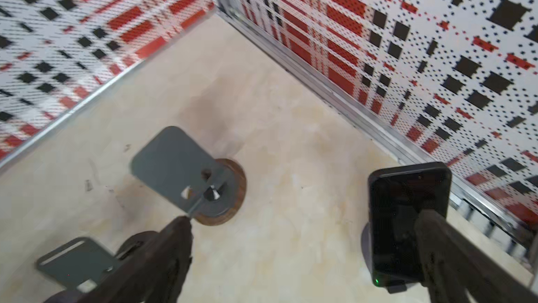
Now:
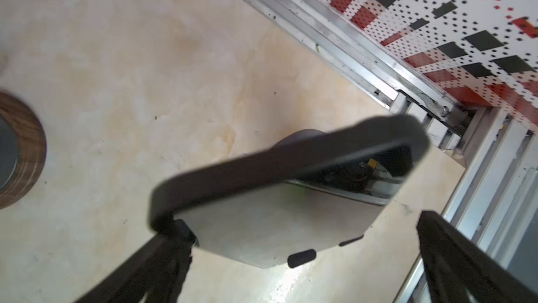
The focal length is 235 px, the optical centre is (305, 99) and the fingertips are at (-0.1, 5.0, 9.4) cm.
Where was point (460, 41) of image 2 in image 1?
[499, 164]
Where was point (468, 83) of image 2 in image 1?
[520, 200]
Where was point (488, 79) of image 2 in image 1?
[531, 195]
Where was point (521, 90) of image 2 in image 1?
out of view
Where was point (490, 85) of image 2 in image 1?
[536, 201]
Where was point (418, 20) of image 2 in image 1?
[467, 149]
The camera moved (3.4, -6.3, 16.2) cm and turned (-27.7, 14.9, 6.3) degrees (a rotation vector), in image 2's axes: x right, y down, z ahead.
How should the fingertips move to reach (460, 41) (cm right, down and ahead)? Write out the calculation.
Same point in image 1: (499, 164)
Lens distortion: small
With the camera's turn undone = (499, 164) rotated by (27.7, -14.9, -6.3) degrees = (412, 31)
Shift in x = 412 - 460 = -48 px
Pixels from centre = 412 - 305 = 107 px
Depth = (focal length * move right - pixels from centre * move ahead) / shift = (235 * 3.4 - 107 * 16.2) / (-48) = (799 - 1733.4) / (-48) = -934.4 / (-48) = 19.5 cm
Right of the camera ≈ 12.9 cm
Down from the camera ≈ -4.5 cm
From the fingertips = (right, down, depth) - fingertips = (12.9, -4.5, 19.5) - (-0.1, 5.0, 9.4) = (13.0, -9.5, 10.1) cm
Is that point where the fingertips would close? no
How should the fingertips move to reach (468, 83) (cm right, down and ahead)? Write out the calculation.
Same point in image 1: (520, 200)
Lens distortion: small
With the camera's turn undone = (520, 200) rotated by (27.7, -14.9, -6.3) degrees = (422, 58)
Shift in x = 422 - 468 = -46 px
Pixels from centre = 422 - 305 = 117 px
Depth = (focal length * move right - pixels from centre * move ahead) / shift = (235 * 3.4 - 117 * 16.2) / (-46) = (799 - 1895.4) / (-46) = -1096.4 / (-46) = 23.8 cm
Right of the camera = (x - centre x) * depth / focal length = (468 - 305) * 23.8 / 235 = 16.5 cm
Down from the camera = (y - centre y) * depth / focal length = (83 - 99) * 23.8 / 235 = -1.6 cm
From the fingertips = (right, down, depth) - fingertips = (16.5, -1.6, 23.8) - (-0.1, 5.0, 9.4) = (16.6, -6.6, 14.4) cm
Is that point where the fingertips would close? no
